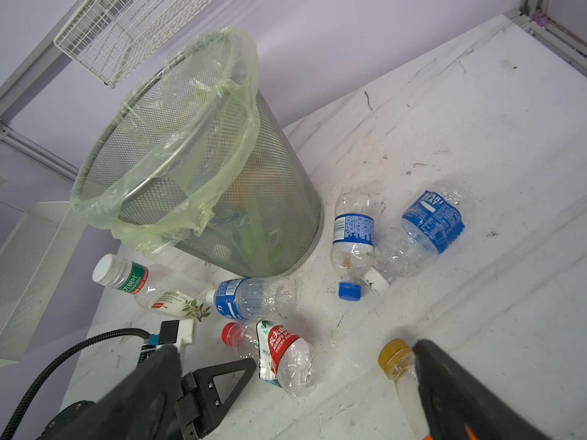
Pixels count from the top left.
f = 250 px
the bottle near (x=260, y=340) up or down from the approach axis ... down
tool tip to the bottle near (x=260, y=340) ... 27 centimetres
